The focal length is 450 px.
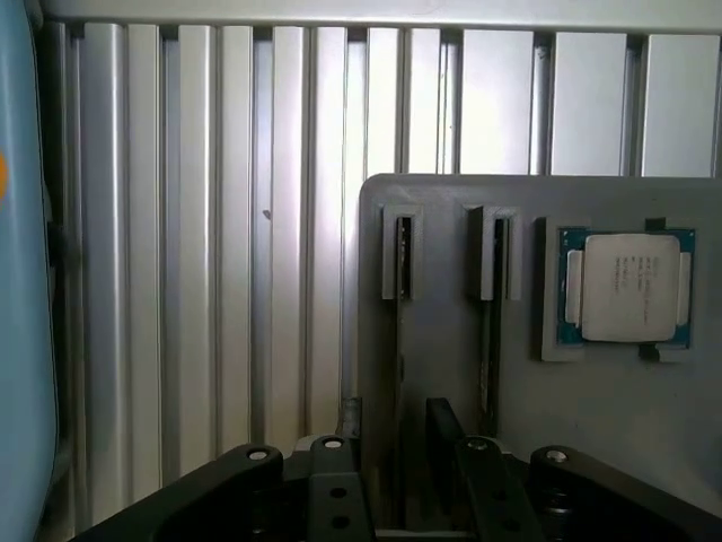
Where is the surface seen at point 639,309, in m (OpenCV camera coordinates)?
(0.109, 0.013, 0.171)

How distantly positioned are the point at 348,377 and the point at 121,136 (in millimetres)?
145

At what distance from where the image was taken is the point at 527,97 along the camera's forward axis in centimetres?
18.9

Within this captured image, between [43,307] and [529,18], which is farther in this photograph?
[529,18]

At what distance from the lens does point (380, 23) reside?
0.187 metres

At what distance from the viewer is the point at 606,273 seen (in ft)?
0.560

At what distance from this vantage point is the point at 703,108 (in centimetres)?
18.9

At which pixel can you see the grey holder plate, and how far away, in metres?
(451,373), 0.187 metres

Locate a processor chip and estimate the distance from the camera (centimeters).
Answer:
(626, 288), 17.1 centimeters

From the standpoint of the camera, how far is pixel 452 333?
186mm

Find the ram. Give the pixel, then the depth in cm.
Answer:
[398, 339], 17.9 cm

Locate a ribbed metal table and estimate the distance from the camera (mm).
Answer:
(226, 226), 194 mm

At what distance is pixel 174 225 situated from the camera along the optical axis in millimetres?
195

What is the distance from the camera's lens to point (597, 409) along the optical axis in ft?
0.614

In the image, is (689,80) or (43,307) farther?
(689,80)

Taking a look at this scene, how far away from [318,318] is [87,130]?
0.426 feet

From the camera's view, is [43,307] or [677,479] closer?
[43,307]

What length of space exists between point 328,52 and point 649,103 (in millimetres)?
139

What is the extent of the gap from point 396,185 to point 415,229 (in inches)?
1.18

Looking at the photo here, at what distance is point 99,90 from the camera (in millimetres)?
190

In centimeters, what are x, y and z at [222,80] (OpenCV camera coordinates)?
(-5.9, -8.4, 19.0)
